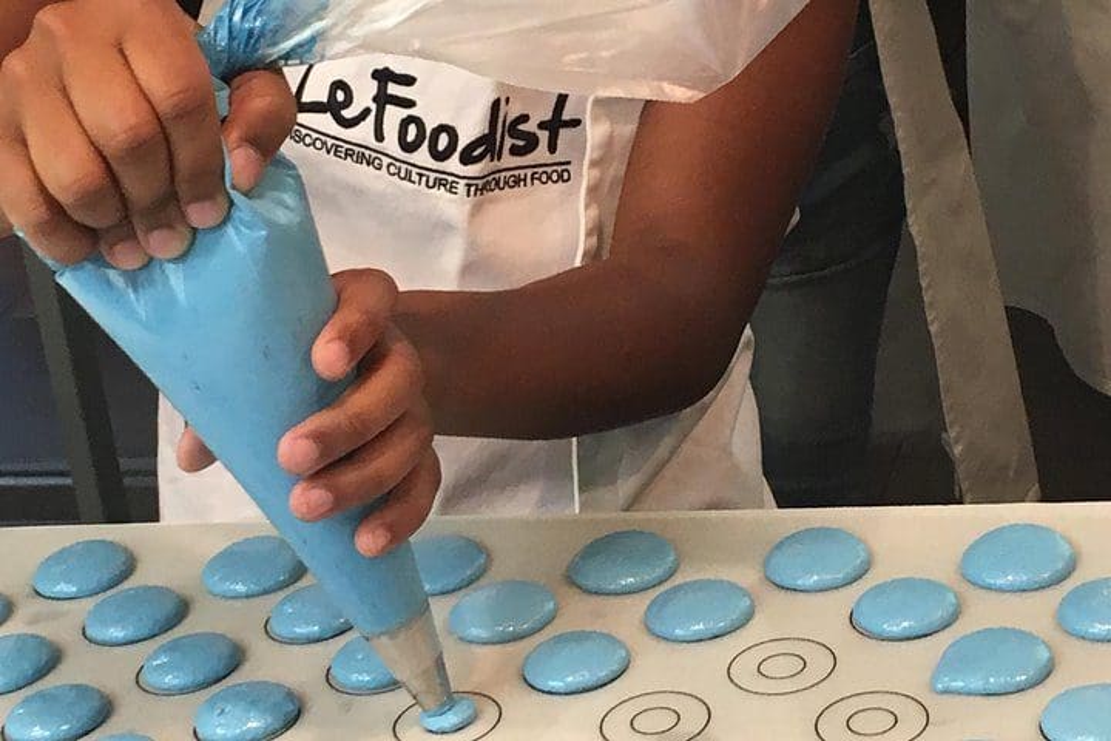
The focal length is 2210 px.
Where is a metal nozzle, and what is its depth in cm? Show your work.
Position in the image: (417, 661)
Opposite edges: (400, 627), (440, 706)
Apparent size = √((440 − 400)² + (706 − 627)²) = 89 px
Real size ≈ 3.3 cm
Distance from the camera = focal length × real size ÷ apparent size = 2210 × 3.3 ÷ 89 = 81.9 cm
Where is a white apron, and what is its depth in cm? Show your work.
Position in the image: (488, 232)
Opposite edges: (330, 65), (664, 505)
Apparent size = √((664 − 330)² + (505 − 65)²) = 552 px
Real size ≈ 26.7 cm
Distance from the camera = focal length × real size ÷ apparent size = 2210 × 26.7 ÷ 552 = 106.9 cm
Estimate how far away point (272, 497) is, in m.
0.796
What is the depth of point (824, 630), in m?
0.843
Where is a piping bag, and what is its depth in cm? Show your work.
Position in the image: (264, 389)
Opposite edges: (218, 84), (426, 709)
Apparent size = √((426 − 218)² + (709 − 84)²) = 659 px
Real size ≈ 22.6 cm
Distance from the camera = focal length × real size ÷ apparent size = 2210 × 22.6 ÷ 659 = 75.8 cm
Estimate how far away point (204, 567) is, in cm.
93.5
